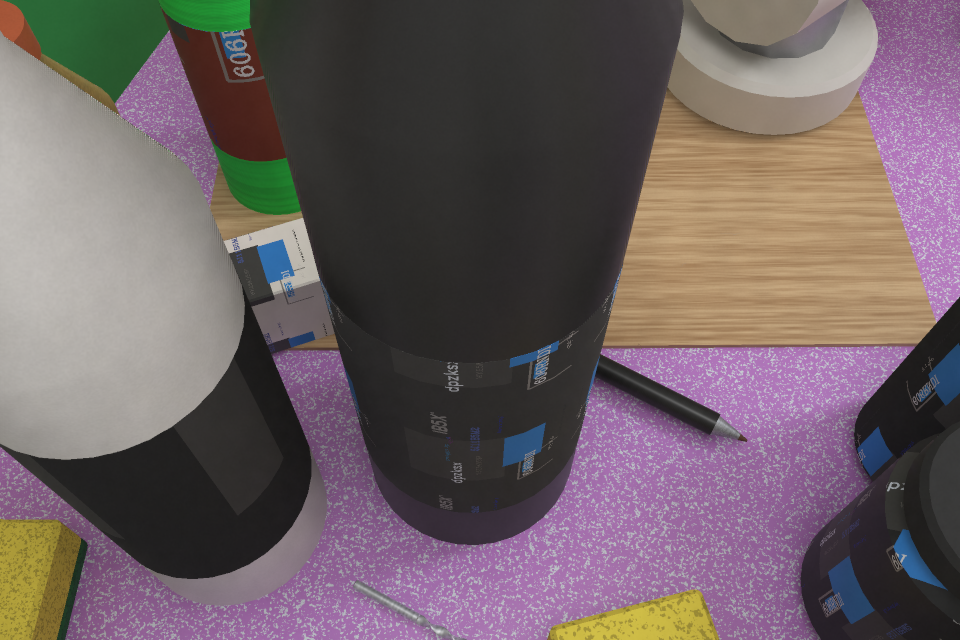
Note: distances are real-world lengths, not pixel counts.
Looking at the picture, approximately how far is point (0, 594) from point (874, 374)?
0.37 meters

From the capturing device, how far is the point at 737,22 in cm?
42.3

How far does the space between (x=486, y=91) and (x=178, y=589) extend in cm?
25.4

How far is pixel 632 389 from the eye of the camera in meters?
0.38

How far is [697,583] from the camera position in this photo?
343 mm

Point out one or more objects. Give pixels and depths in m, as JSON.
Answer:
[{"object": "pen", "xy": [665, 399], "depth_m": 0.371}]

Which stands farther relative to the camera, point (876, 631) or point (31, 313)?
point (876, 631)

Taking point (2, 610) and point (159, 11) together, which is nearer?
point (2, 610)

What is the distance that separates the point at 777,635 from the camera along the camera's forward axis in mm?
332

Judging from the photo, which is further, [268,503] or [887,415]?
[887,415]

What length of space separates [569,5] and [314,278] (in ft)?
0.77

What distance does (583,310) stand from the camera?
21.8 cm

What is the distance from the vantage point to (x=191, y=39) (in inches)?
13.57

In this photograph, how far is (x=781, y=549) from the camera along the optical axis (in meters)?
0.35

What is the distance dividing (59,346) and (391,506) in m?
0.20

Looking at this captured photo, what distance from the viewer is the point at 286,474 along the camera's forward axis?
0.950 ft

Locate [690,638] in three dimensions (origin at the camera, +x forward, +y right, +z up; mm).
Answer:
(298, 73, -111)

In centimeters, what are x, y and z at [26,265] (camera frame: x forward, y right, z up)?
(16.5, -8.7, 1.0)
